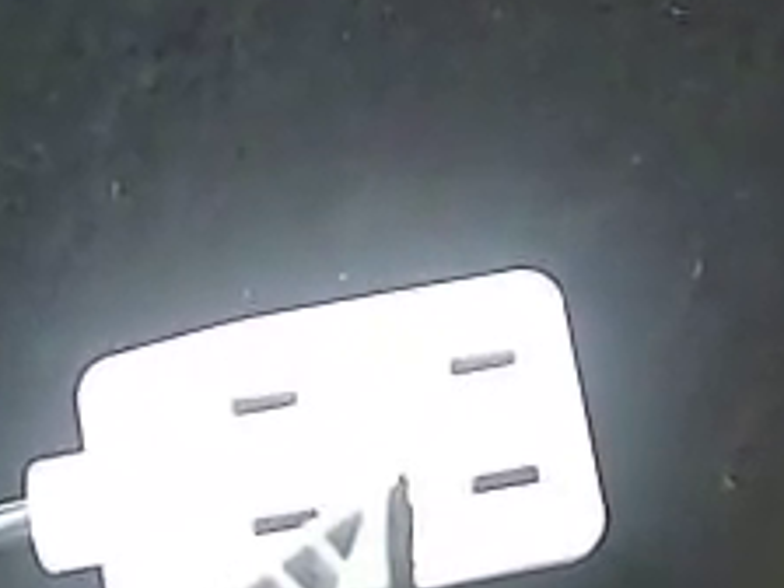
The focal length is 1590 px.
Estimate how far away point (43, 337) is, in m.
0.180
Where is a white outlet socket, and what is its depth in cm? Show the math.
Position in the image: (344, 442)
Edges: (27, 508), (585, 409)
Size in pixels = sqrt((585 - 27)^2 + (508 - 409)^2) = 567 px
Real size ≈ 6.0 cm
Distance from the camera = focal length * real size / size in pixels = 1590 * 6.0 / 567 = 16.8 cm
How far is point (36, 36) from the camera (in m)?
0.188
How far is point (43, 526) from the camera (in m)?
0.170
